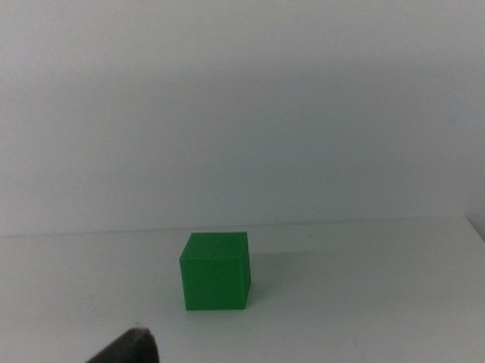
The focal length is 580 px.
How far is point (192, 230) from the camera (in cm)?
66.4
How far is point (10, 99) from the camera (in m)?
0.603
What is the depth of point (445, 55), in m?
0.605
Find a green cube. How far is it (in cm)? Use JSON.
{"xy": [215, 270], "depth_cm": 47.9}
